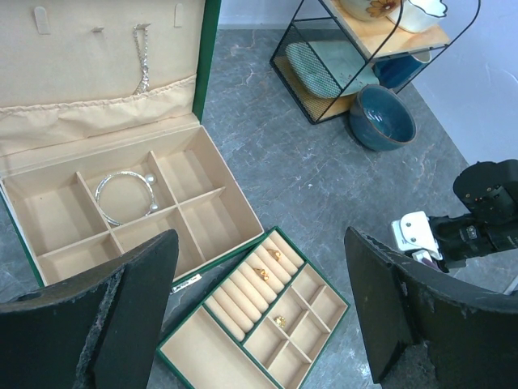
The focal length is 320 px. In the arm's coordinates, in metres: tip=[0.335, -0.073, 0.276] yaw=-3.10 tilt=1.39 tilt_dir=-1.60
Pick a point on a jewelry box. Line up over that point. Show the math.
Jewelry box: at (105, 79)
Going straight down, the gripper lands at: (175, 314)
Offset right in the image ≈ -0.114 m
Offset up in the image ≈ 0.197 m
Image right, in the arm's axes = (cos(yaw), sin(yaw)) = (cos(-3.10), sin(-3.10)) = (-0.999, -0.042)
Image up, in the arm's axes = (-sin(yaw), cos(yaw)) = (0.042, -0.999)
Move = offset right × image right + offset up × image up = -0.114 × (-0.999, -0.042) + 0.197 × (0.042, -0.999) = (0.122, -0.192) m
Target = tip + move = (0.335, -0.073) + (0.122, -0.192) = (0.457, -0.265) m
Distance to move = √(0.122² + (-0.192)²) = 0.227 m
Already lined up (within 0.02 m)? 0.227 ≥ 0.02, so no
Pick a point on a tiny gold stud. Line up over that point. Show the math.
Tiny gold stud: at (276, 254)
Going straight down, the gripper lands at: (175, 314)
Offset right in the image ≈ 0.120 m
Offset up in the image ≈ 0.078 m
Image right, in the arm's axes = (cos(yaw), sin(yaw)) = (cos(-3.10), sin(-3.10)) = (-0.999, -0.042)
Image up, in the arm's axes = (-sin(yaw), cos(yaw)) = (0.042, -0.999)
Move = offset right × image right + offset up × image up = 0.120 × (-0.999, -0.042) + 0.078 × (0.042, -0.999) = (-0.117, -0.083) m
Target = tip + move = (0.335, -0.073) + (-0.117, -0.083) = (0.218, -0.156) m
Distance to move = √((-0.117)² + (-0.083)²) = 0.143 m
Already lined up (within 0.02 m)? 0.143 ≥ 0.02, so no
